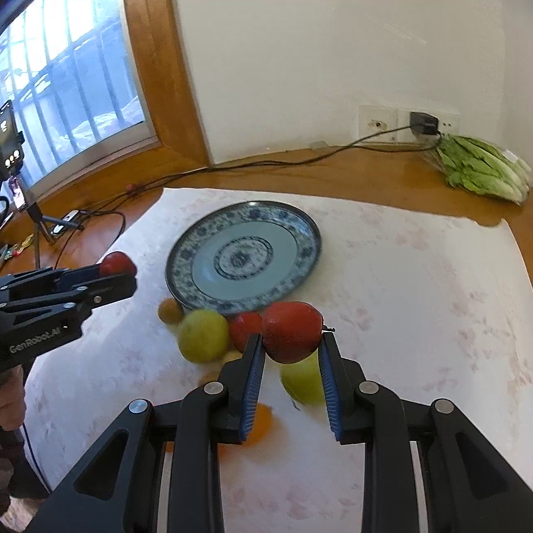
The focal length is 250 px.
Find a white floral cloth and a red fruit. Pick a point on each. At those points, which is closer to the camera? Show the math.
White floral cloth: at (415, 308), depth ~ 21.8 cm
Red fruit: at (244, 324), depth ~ 19.5 cm
Depths: 19.5 < 21.8
Closer: red fruit
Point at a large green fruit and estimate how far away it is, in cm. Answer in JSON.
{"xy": [203, 335], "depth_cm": 18.0}
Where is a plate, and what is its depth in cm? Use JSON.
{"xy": [305, 246], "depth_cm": 27.2}
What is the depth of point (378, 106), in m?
0.432
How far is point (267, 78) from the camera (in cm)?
38.0
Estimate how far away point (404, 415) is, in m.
0.061
